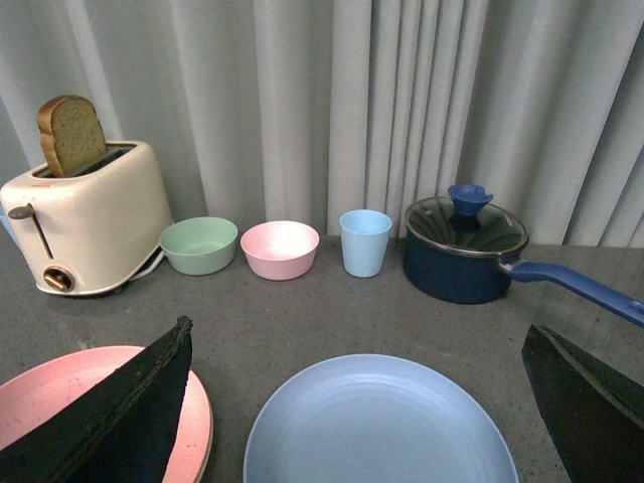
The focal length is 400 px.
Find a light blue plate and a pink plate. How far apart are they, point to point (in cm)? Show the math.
Light blue plate: pixel (377, 428), depth ≈ 37.6 cm
Pink plate: pixel (60, 393), depth ≈ 39.1 cm
Offset across the image ≈ 31.1 cm
Depth offset = 39.1 - 37.6 = 1.5 cm
Distance = √(offset across the image² + depth offset²) = √(31.1² + 1.5²) = 31.1 cm
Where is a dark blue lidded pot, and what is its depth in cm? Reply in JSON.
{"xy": [466, 248], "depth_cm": 50.2}
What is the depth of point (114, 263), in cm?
53.6
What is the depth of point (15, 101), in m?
0.60
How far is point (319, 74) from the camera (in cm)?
58.6
